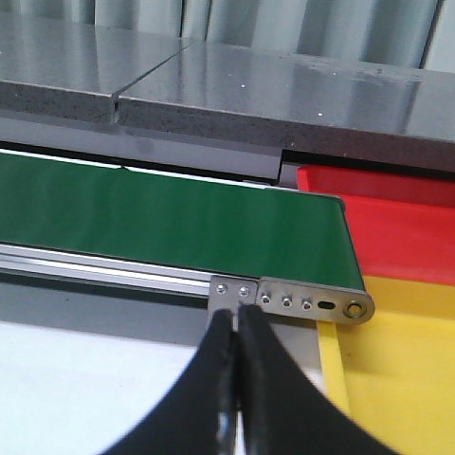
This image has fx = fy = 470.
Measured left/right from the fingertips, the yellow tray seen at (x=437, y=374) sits 14.9 cm right.
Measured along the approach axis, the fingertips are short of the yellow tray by 19.3 cm.
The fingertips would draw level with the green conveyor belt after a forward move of 25.8 cm.
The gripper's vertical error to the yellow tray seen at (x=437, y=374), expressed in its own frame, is 16.4 cm down.
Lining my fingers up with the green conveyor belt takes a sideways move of 7.9 cm left.
